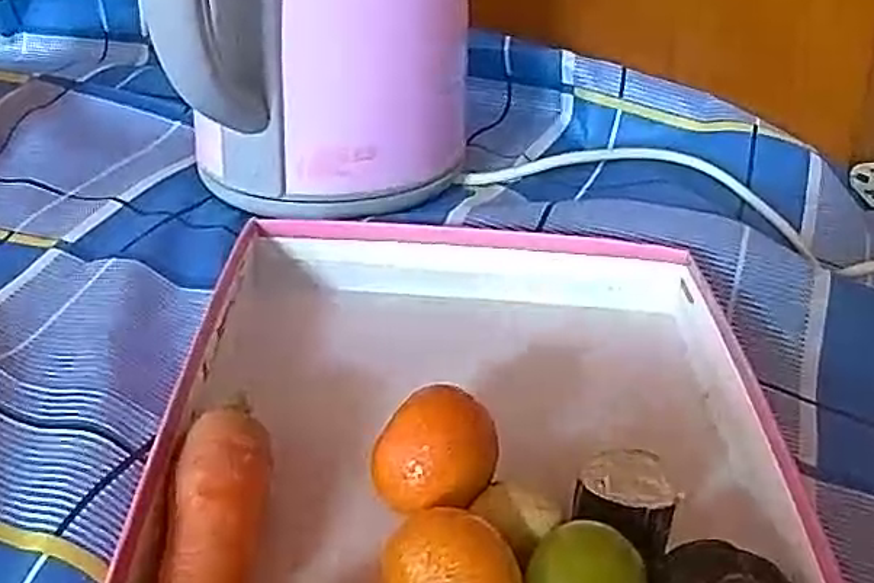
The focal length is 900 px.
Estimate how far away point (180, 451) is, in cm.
24.9
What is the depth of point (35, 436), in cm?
29.0
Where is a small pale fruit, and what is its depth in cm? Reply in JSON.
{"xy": [519, 516], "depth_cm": 23.7}
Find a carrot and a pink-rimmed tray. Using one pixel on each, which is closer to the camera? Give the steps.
Carrot: pixel (206, 550), depth ~ 22.3 cm
Pink-rimmed tray: pixel (770, 454), depth ~ 26.0 cm
Compare the depths: 22.3 < 26.0
Closer: carrot
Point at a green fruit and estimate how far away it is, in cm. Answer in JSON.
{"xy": [587, 582], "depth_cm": 21.4}
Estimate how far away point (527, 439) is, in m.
0.295
